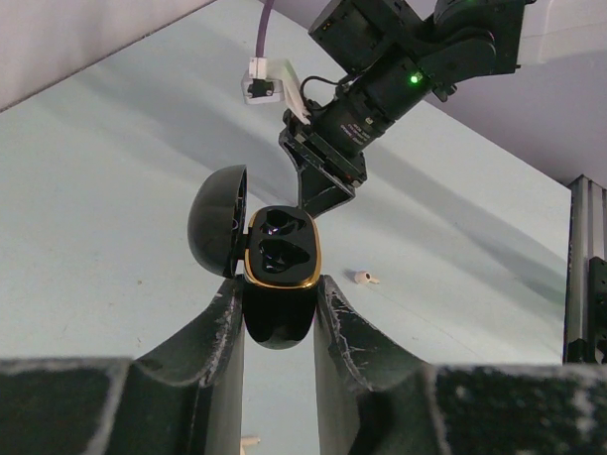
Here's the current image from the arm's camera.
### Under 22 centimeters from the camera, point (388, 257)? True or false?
false

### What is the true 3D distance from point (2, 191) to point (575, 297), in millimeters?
I'd say 711 millimeters.

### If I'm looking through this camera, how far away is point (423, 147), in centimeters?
It's about 68.8 centimeters away.

